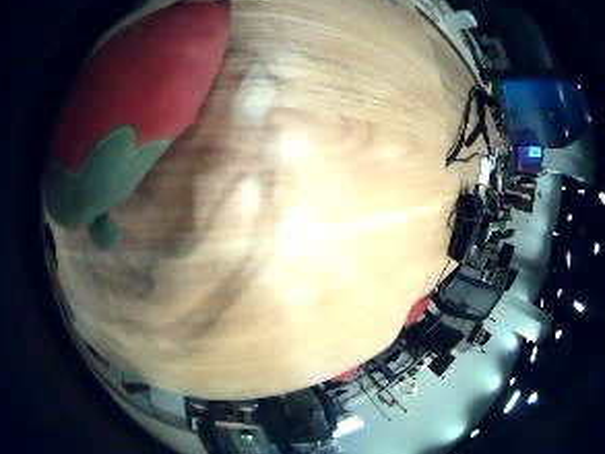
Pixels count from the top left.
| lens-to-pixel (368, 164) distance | 103 millimeters. |
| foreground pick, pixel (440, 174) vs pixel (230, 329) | Pixel (230, 329). |
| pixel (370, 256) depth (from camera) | 136 millimeters. |
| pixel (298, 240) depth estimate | 106 millimeters. |
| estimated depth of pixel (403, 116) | 97 millimeters. |
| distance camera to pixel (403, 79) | 82 millimeters. |
